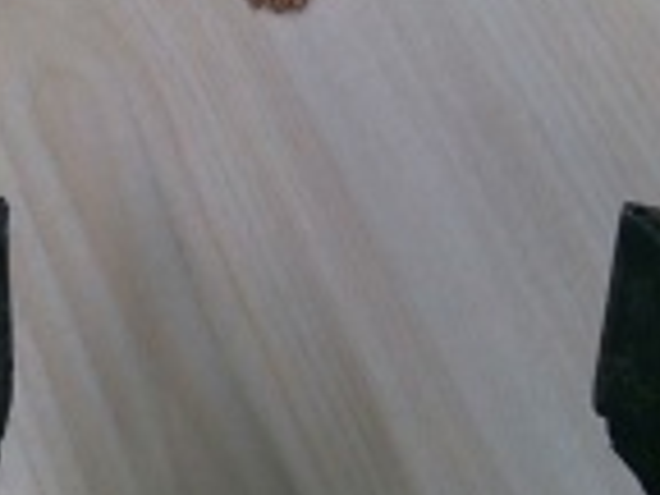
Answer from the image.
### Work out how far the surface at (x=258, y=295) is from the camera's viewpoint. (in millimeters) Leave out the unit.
150

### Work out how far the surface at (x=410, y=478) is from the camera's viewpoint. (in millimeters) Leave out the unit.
149

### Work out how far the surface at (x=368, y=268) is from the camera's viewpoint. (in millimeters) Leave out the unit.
154

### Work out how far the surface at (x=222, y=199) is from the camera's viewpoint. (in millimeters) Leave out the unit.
152

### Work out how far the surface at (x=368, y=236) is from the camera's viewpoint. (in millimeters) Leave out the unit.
154

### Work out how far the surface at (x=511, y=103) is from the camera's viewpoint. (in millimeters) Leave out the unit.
162

